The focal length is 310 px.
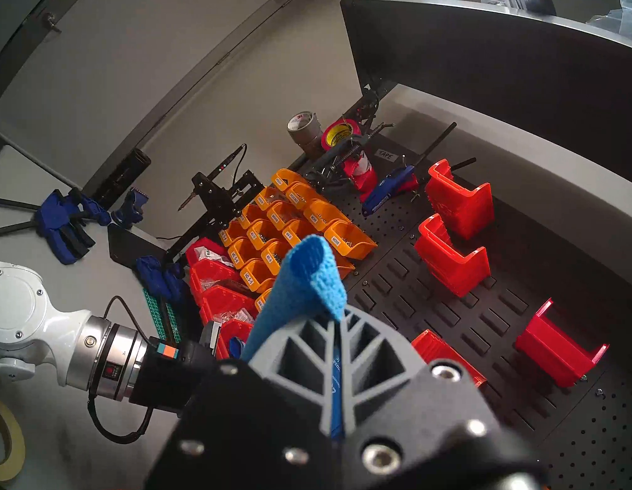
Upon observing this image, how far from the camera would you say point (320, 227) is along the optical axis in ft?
2.403

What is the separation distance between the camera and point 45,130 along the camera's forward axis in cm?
170.8

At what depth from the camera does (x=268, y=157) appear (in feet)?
4.411

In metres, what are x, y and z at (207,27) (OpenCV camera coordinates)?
(-0.757, -1.469, 1.872)

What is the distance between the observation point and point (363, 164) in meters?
0.746

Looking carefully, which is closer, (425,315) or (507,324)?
(507,324)

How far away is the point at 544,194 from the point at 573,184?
7.7 cm

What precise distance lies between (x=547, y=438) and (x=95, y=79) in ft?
8.517

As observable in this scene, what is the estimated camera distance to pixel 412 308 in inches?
24.12

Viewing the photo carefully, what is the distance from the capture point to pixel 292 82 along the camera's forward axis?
1.531 meters

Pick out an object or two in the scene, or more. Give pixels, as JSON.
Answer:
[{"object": "cloth", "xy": [309, 278]}]

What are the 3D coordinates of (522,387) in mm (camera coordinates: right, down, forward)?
(343, 244, 456)

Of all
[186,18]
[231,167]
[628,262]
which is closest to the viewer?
[628,262]

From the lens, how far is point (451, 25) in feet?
1.808

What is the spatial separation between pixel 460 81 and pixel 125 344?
836 millimetres

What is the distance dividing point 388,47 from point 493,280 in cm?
69.6

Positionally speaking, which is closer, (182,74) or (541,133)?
(541,133)

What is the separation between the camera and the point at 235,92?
1.833 meters
